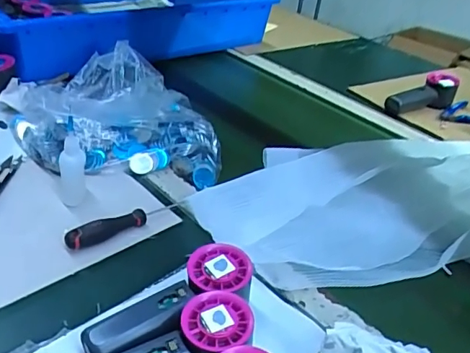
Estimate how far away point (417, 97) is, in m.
0.874
